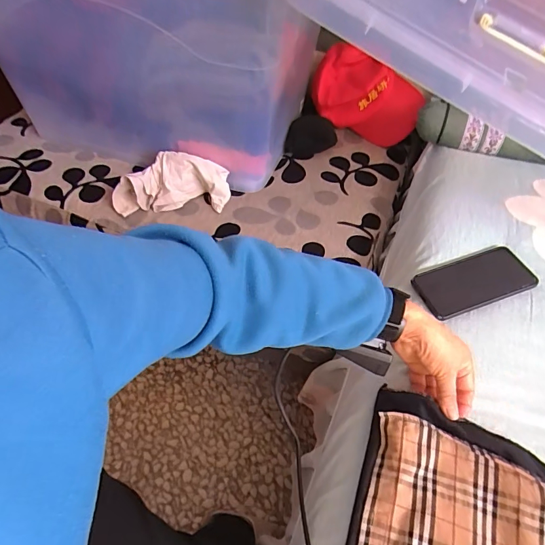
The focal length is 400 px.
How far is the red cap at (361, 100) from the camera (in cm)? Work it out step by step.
Edges: (316, 68), (414, 128)
True span ≈ 26.2 cm
Span in pixels = √((414 − 316)² + (128 − 68)²) = 115 px
Distance = focal length × true span ÷ span in pixels = 400 × 26.2 ÷ 115 = 91.1 cm
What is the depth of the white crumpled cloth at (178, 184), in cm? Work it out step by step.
Edges: (111, 194), (230, 190)
True span ≈ 22.5 cm
Span in pixels = √((230 − 111)² + (194 − 190)²) = 119 px
Distance = focal length × true span ÷ span in pixels = 400 × 22.5 ÷ 119 = 75.6 cm
